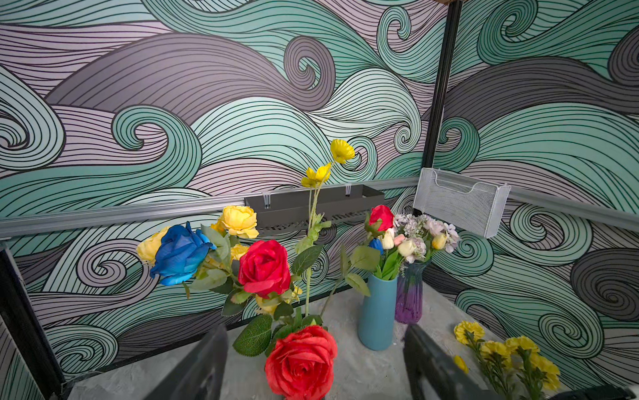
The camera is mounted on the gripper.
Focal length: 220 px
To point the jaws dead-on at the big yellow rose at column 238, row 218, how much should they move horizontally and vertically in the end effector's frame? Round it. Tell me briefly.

You'd move 12 cm left and 8 cm down.

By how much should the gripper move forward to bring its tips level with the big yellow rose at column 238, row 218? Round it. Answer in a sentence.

Only counting the approach direction, the big yellow rose at column 238, row 218 is forward of the fingertip plane by 23 cm.

